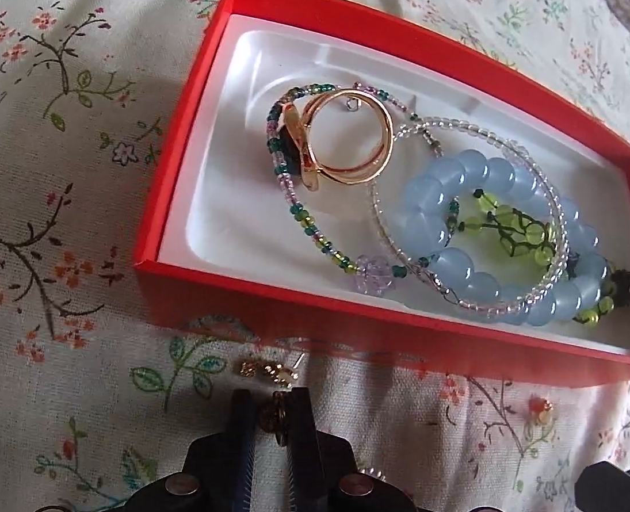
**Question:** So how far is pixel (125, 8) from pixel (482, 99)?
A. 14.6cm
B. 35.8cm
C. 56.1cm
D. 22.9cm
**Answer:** A

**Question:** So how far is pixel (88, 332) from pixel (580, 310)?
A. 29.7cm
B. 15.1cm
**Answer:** B

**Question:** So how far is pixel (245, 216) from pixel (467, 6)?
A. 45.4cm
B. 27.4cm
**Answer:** B

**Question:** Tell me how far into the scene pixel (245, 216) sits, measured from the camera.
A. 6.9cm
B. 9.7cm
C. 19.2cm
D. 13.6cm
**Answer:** B

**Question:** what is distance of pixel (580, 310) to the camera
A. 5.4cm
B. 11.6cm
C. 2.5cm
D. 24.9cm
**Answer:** B

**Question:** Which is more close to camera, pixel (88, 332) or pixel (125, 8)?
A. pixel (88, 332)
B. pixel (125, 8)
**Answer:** A

